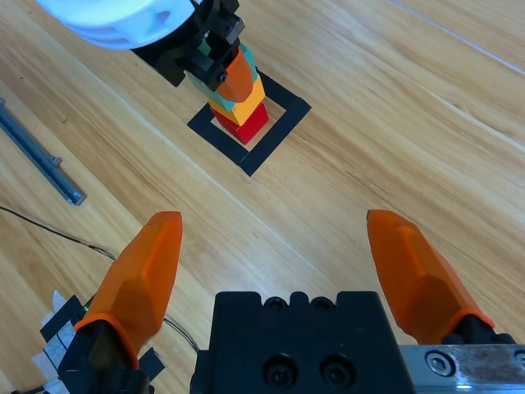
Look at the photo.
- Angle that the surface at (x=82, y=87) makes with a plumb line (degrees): 90 degrees
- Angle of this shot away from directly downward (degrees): 16 degrees
